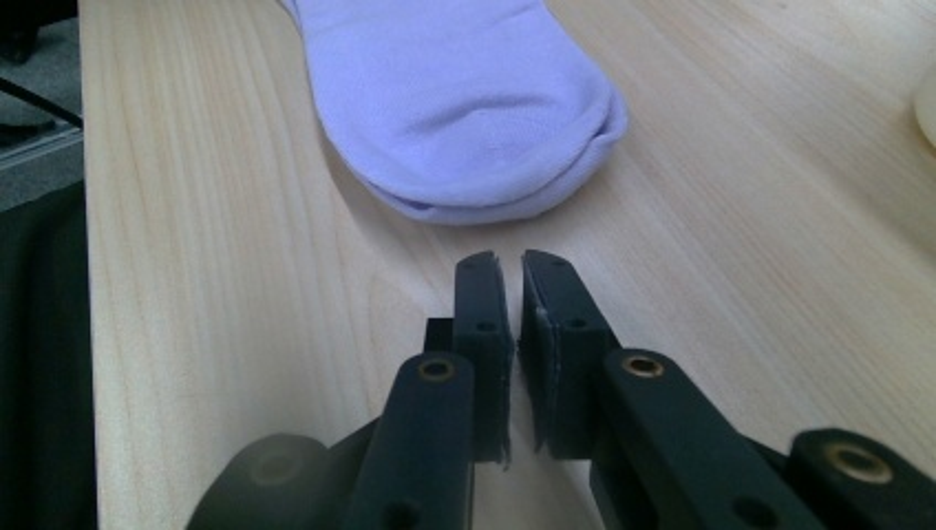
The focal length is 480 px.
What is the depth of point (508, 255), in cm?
12.4
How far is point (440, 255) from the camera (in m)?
0.12
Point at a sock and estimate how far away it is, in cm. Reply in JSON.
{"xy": [473, 113], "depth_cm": 13.5}
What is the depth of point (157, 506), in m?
0.10
